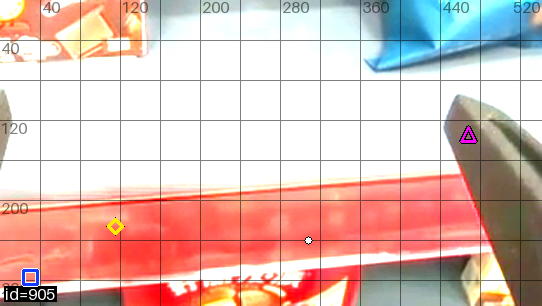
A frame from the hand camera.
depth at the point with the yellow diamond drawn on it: 233 mm
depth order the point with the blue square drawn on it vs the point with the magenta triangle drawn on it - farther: the point with the blue square drawn on it
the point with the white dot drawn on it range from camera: 257 mm
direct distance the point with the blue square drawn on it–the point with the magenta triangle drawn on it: 189 mm
